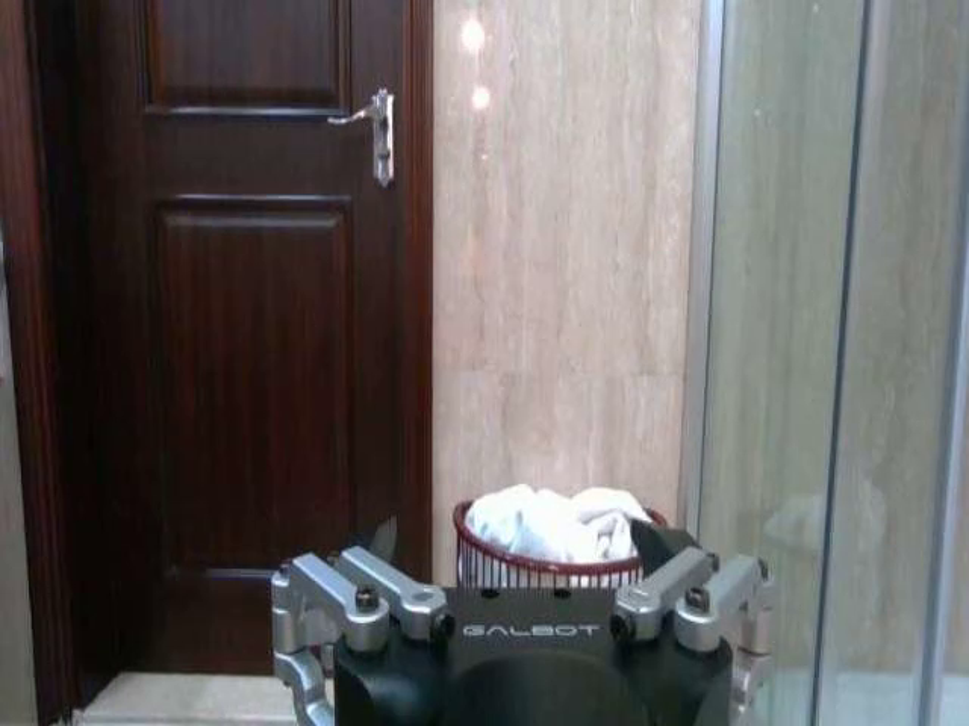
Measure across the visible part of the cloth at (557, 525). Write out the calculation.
Real size ≈ 11.8 cm
Endpoints: (556, 562), (558, 494)
Size in pixels = √((558 − 556)² + (562 − 494)²) = 68 px
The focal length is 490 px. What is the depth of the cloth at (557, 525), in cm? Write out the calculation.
Distance = focal length × real size / size in pixels = 490 × 11.8 / 68 = 85.0 cm
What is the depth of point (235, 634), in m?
1.14
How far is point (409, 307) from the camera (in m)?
0.96
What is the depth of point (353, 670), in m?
0.12
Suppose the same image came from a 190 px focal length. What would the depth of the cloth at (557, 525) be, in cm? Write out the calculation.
Distance = focal length × real size / size in pixels = 190 × 11.8 / 68 = 33.0 cm
